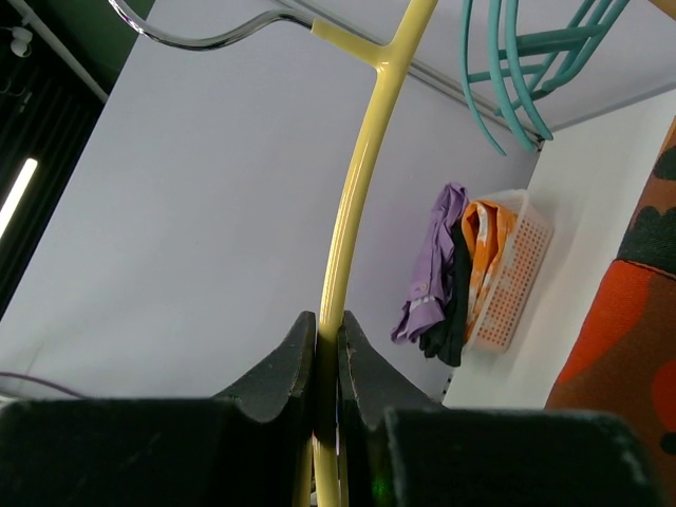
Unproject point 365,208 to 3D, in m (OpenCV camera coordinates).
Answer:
(0.066, -0.114, 0.978)

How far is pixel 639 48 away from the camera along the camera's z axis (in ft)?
2.206

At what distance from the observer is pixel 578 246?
2.453ft

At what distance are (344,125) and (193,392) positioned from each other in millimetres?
690

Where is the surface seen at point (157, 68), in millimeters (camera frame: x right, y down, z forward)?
(-378, -396, 860)

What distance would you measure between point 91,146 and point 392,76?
91.8 cm

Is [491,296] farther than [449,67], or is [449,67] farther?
[449,67]

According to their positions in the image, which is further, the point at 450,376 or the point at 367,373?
the point at 450,376

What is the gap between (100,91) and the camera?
2810mm

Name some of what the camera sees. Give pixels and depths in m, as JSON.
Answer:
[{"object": "white basket", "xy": [512, 265], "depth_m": 0.776}, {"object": "yellow bar", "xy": [354, 202], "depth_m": 0.109}]

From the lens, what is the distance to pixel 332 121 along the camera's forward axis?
94.6cm

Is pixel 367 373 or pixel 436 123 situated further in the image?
pixel 436 123

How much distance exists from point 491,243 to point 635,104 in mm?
382

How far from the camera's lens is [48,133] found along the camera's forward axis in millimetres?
2593

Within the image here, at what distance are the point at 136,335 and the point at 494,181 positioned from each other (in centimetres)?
91.9

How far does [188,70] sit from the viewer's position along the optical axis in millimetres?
873

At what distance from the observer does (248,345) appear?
92.9 centimetres

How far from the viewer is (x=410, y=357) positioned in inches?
40.23
